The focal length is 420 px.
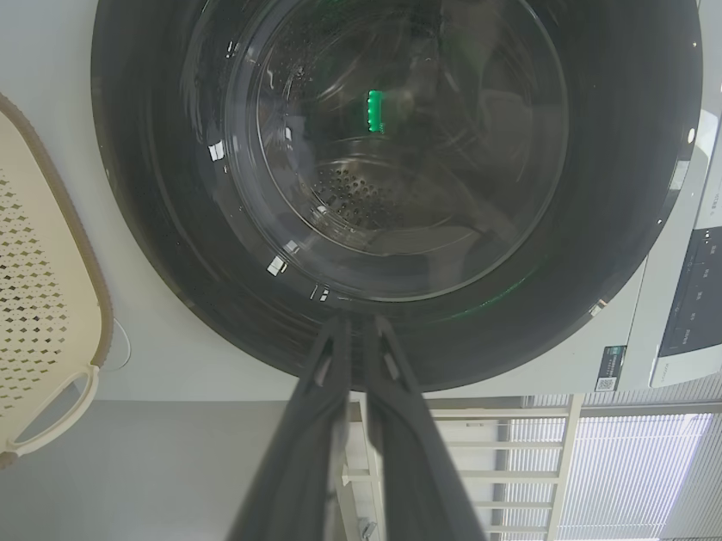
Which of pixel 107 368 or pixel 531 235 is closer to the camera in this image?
pixel 531 235

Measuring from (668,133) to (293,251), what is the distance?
1.151 ft

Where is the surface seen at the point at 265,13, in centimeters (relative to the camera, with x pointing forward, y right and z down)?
(37.4, -8.4, -22.7)

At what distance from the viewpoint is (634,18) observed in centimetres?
31.4

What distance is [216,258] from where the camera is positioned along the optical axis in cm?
42.0

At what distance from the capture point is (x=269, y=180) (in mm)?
436

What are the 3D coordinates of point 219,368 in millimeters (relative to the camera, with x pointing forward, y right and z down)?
(523, -175, 123)

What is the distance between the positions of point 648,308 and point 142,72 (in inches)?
22.17

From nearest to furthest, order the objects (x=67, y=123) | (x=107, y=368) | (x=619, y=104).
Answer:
(x=619, y=104), (x=67, y=123), (x=107, y=368)

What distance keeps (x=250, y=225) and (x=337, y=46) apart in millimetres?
191

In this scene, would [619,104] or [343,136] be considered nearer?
[619,104]

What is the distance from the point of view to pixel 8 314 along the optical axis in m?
0.459

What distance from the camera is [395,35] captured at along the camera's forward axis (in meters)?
0.388

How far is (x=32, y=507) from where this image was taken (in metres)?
0.529

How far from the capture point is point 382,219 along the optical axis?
0.452 meters

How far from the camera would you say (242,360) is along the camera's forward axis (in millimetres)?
514

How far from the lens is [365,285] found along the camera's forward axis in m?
0.459

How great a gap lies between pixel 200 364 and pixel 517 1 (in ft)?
1.653

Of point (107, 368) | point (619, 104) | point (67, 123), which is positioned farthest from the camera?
point (107, 368)

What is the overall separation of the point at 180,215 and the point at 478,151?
293 mm

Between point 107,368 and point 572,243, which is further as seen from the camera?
point 107,368

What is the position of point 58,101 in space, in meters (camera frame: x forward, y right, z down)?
(0.416, -0.298, -0.168)

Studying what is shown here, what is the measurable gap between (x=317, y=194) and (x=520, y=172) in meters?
0.205
